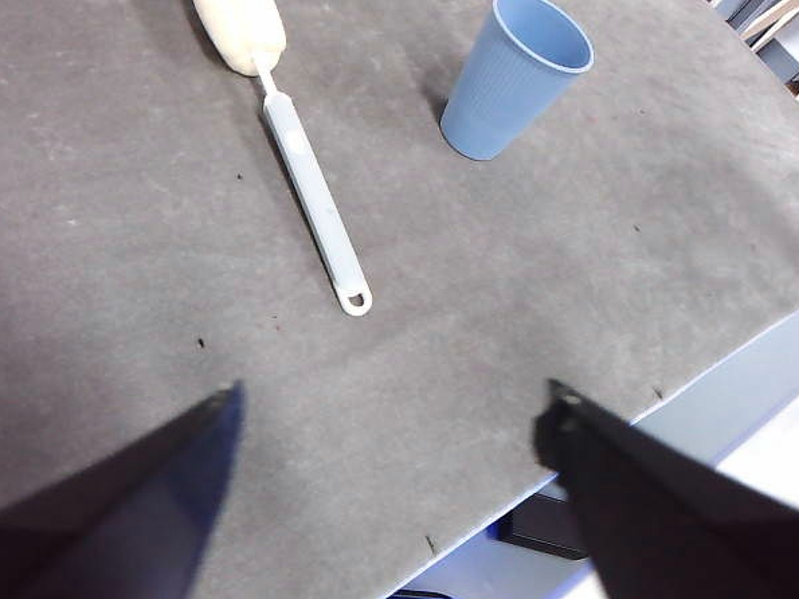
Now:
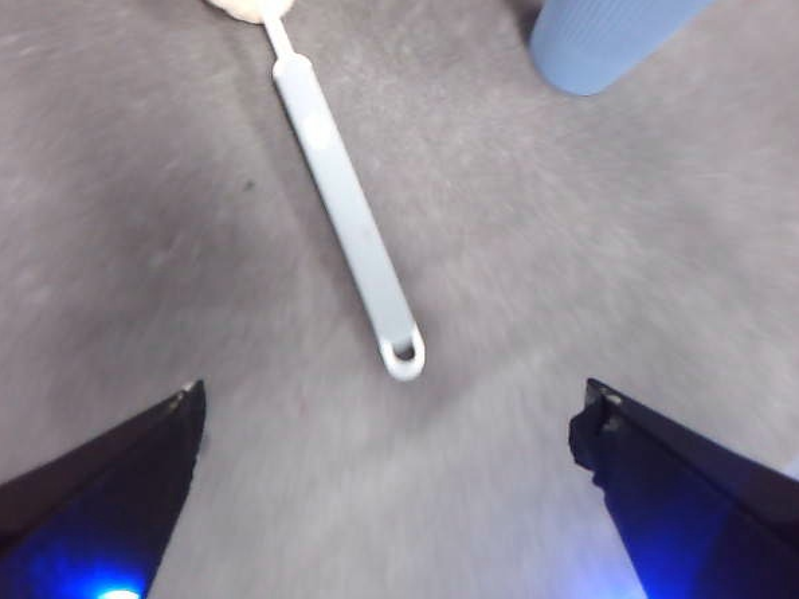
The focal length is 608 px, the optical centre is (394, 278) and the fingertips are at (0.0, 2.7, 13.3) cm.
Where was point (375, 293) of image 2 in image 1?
[336, 256]
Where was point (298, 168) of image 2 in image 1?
[276, 170]
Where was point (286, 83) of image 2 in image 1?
[273, 109]
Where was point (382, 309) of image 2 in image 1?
[340, 267]
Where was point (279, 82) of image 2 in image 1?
[267, 109]
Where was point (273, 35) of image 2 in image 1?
[263, 79]
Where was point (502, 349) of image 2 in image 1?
[426, 309]
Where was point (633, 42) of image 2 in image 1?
[514, 115]
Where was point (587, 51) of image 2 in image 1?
[482, 119]
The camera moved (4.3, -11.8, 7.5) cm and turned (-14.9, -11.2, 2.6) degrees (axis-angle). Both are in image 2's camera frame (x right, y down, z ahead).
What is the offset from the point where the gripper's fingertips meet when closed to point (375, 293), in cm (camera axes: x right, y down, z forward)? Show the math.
In image 1: (336, 256)
Lens distortion: small
With the camera's turn undone = (336, 256) rotated by (14.9, 11.2, -2.6) degrees = (451, 92)
Parallax in y = 92 - 293 = -201 px
Pixels from centre = 92 - 278 = -186 px
Depth = (focal length * move down - pixels from centre * move ahead) / parallax = (608 * (-11.8) - (-186) * 7.5) / (-201) = (-7174.4 - (-1395)) / (-201) = -5779.4 / (-201) = 28.8 cm
Right of the camera = (x - centre x) * depth / focal length = (375 - 394) * 28.8 / 608 = -0.9 cm
Down from the camera = (y - centre y) * depth / focal length = (293 - 278) * 28.8 / 608 = 0.7 cm
Offset = (right, down, depth) - fingertips = (-0.9, 0.7, 28.8) - (0.0, 2.7, 13.3) = (-0.9, -2.0, 15.5) cm
If I closed now, would that point be between the fingertips? no
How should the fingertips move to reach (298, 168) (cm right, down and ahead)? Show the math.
In image 1: (276, 170)
Lens distortion: small
With the camera's turn undone = (276, 170) rotated by (14.9, 11.2, -2.6) degrees = (383, 2)
Parallax in y = 2 - 168 = -166 px
Pixels from centre = 2 - 278 = -276 px
Depth = (focal length * move down - pixels from centre * move ahead) / parallax = (608 * (-11.8) - (-276) * 7.5) / (-166) = (-7174.4 - (-2070)) / (-166) = -5104.4 / (-166) = 30.7 cm
Right of the camera = (x - centre x) * depth / focal length = (298 - 394) * 30.7 / 608 = -4.8 cm
Down from the camera = (y - centre y) * depth / focal length = (168 - 278) * 30.7 / 608 = -5.6 cm
Offset = (right, down, depth) - fingertips = (-4.8, -5.6, 30.7) - (0.0, 2.7, 13.3) = (-4.8, -8.3, 17.4) cm
If I closed now, would that point be between the fingertips? no
